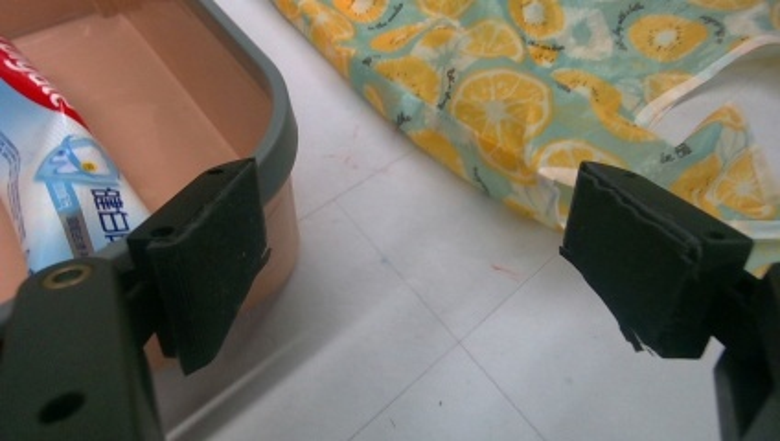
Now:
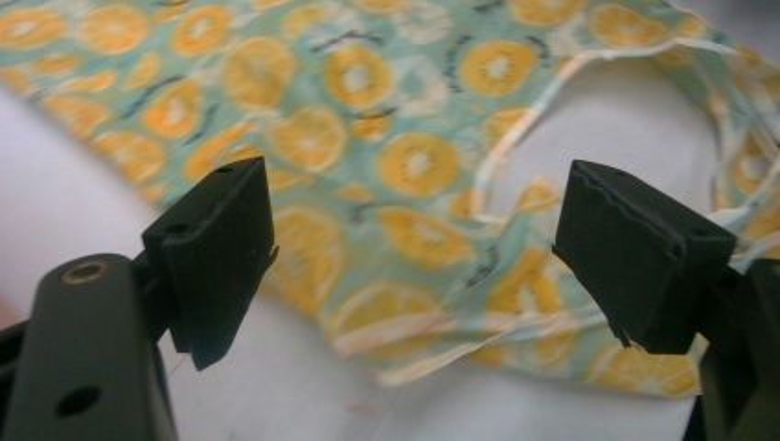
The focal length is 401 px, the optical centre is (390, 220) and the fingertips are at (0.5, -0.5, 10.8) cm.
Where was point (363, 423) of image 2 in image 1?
[507, 281]
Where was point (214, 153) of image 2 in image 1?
[397, 39]
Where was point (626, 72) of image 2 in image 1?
out of view
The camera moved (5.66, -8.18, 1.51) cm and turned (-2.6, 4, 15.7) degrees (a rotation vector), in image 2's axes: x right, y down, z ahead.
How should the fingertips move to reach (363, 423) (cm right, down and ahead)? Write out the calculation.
In image 1: (507, 281)
Lens distortion: small
Corrected for the turn = (507, 281) rotated by (2.6, -4, -15.7) degrees = (486, 232)
Disparity in y = 232 − 423 = -191 px
Pixels from centre = 232 − 220 = 12 px
Depth = (focal length × move down − pixels from centre × move ahead) / disparity = (401 × (-8.18) − 12 × 1.51) / (-191) = (-3280.18 − 18.12) / (-191) = -3298.3 / (-191) = 17.3 cm
Right of the camera = (x − centre x) × depth / focal length = (363 − 390) × 17.3 / 401 = -1.2 cm
Down from the camera = (y − centre y) × depth / focal length = (423 − 220) × 17.3 / 401 = 8.8 cm
From the fingertips = (right, down, depth) − fingertips = (-1.2, 8.8, 17.3) − (0.5, -0.5, 10.8) = (-1.7, 9.3, 6.5) cm
Is that point where the fingertips would close? no
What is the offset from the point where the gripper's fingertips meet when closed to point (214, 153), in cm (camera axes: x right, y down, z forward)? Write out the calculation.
In image 1: (397, 39)
Lens distortion: small
Corrected for the turn = (397, 39) rotated by (2.6, -4, -15.7) degrees = (316, 25)
Disparity in y = 25 − 153 = -128 px
Pixels from centre = 25 − 220 = -195 px
Depth = (focal length × move down − pixels from centre × move ahead) / disparity = (401 × (-8.18) − (-195) × 1.51) / (-128) = (-3280.18 − (-294.45)) / (-128) = -2985.73 / (-128) = 23.3 cm
Right of the camera = (x − centre x) × depth / focal length = (214 − 390) × 23.3 / 401 = -10.2 cm
Down from the camera = (y − centre y) × depth / focal length = (153 − 220) × 23.3 / 401 = -3.9 cm
From the fingertips = (right, down, depth) − fingertips = (-10.2, -3.9, 23.3) − (0.5, -0.5, 10.8) = (-10.7, -3.4, 12.5) cm
Is that point where the fingertips would close? no
